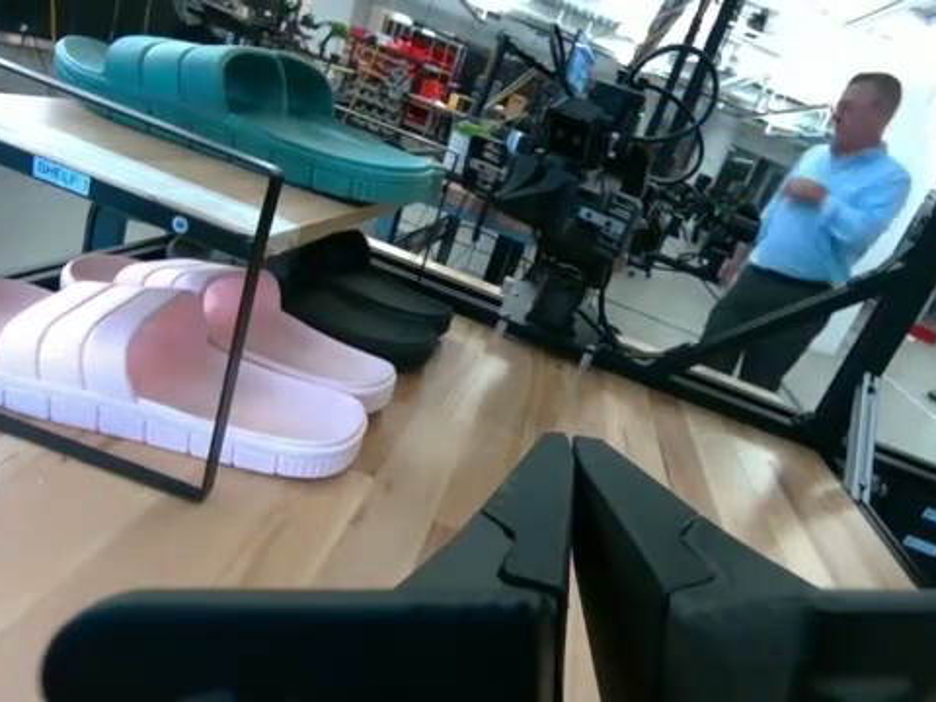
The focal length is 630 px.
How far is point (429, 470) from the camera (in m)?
0.432
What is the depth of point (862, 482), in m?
0.681
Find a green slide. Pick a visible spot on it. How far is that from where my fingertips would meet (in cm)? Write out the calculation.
Where the fingertips would meet: at (582, 466), depth ≈ 11.0 cm
Green slide: at (238, 94), depth ≈ 41.9 cm
Forward = object depth − fingertip depth = 41.9 − 11.0 = 30.9 cm
Right of the fingertips ≈ -20.1 cm
Down from the fingertips ≈ -19.4 cm
Distance = √(forward² + right² + down²) = √(30.9² + (-20.1)² + (-19.4)²) = 41.7 cm
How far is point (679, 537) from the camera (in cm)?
6.9
